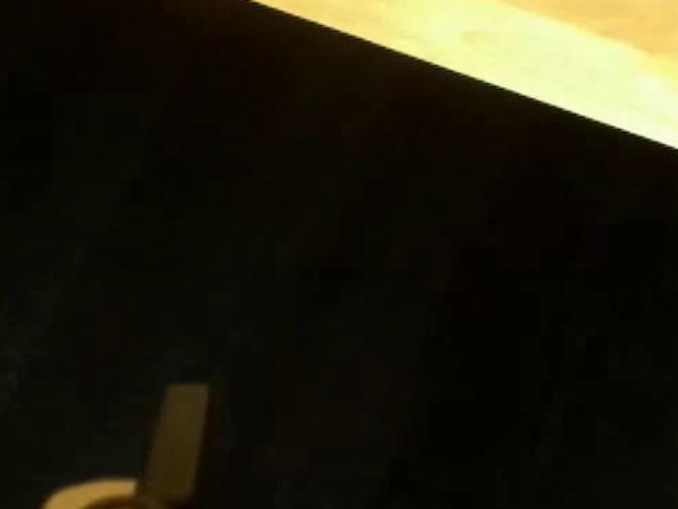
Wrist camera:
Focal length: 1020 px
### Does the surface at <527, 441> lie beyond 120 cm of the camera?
No.

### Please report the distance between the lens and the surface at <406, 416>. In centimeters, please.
About 72.6 cm.

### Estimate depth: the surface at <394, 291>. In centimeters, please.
About 75.3 cm.

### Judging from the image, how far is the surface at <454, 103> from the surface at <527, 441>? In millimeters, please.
About 263 mm.

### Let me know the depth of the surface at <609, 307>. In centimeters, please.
About 74.1 cm.

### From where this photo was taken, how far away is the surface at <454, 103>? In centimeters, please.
About 79.5 cm.

